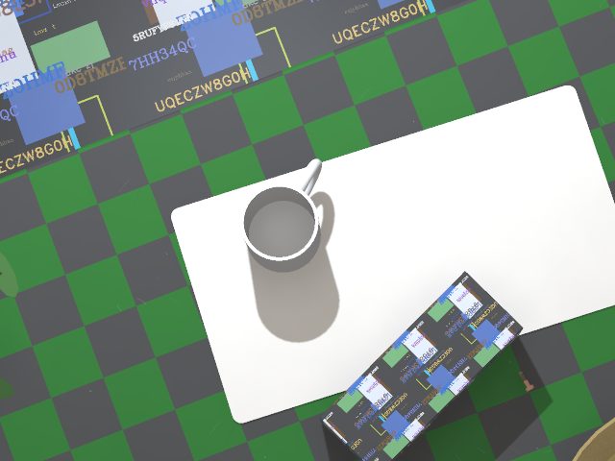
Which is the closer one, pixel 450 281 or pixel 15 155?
pixel 450 281

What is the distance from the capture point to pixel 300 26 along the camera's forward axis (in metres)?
2.699

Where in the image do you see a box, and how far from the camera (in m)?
(422, 373), 1.906 m

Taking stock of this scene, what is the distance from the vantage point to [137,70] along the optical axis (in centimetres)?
269.7

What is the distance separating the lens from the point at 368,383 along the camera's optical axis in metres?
1.906

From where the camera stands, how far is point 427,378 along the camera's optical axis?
1.905 meters

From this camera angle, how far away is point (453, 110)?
2.012 metres

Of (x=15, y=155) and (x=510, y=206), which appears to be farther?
(x=15, y=155)

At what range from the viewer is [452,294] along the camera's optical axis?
75.42 inches

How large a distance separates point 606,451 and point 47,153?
0.994m

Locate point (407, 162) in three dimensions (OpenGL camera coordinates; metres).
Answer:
(0.094, 0.063, -2.005)

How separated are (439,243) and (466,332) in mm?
116

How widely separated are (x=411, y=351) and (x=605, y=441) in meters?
0.195

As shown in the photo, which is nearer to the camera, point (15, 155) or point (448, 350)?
point (448, 350)

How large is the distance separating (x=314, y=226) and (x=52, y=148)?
77.0cm

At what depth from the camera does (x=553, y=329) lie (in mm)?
1979

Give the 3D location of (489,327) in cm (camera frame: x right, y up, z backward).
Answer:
(16.2, -8.6, -191.0)

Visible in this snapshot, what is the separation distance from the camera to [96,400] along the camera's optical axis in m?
1.982
